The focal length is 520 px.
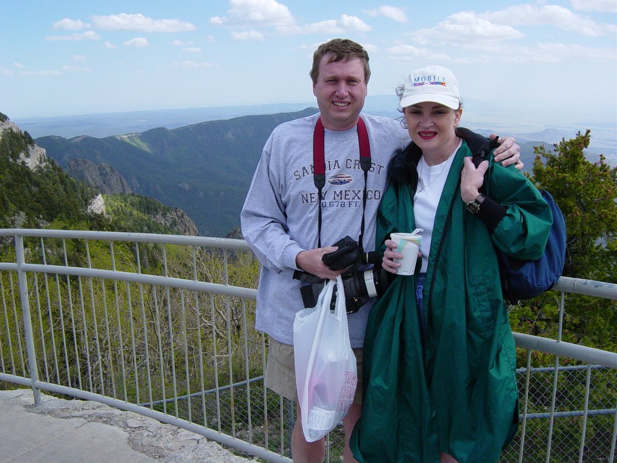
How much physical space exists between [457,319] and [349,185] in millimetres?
665

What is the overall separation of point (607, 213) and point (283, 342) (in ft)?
69.3

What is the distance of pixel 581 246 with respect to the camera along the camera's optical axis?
20.7 m

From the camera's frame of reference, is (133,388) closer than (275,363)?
No

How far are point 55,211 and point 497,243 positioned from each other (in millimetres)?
62639

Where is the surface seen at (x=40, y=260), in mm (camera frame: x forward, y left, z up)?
(4211, 2158, -231)

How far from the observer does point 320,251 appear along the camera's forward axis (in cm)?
196

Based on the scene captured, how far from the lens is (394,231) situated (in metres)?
1.92

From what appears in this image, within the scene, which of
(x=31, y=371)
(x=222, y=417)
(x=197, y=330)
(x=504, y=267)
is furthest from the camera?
(x=222, y=417)

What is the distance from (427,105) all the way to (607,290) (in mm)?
891

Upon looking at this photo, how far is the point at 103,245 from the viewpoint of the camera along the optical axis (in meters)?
17.4

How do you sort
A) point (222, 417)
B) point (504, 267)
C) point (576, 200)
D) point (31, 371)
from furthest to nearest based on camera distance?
point (576, 200), point (222, 417), point (31, 371), point (504, 267)

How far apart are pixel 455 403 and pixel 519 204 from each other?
70 centimetres

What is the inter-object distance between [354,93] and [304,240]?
0.61 m

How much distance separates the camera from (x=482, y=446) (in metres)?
1.74

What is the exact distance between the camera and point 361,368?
2.15 meters

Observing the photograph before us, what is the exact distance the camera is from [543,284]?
67.9 inches

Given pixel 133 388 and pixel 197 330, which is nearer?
pixel 197 330

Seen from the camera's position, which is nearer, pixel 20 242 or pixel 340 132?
pixel 340 132

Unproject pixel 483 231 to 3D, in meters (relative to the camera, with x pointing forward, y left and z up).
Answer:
(1.75, -0.59, 0.00)

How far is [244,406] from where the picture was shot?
961 cm

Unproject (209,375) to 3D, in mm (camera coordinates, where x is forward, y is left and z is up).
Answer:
(12234, 2321, -3379)

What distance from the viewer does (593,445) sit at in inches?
172
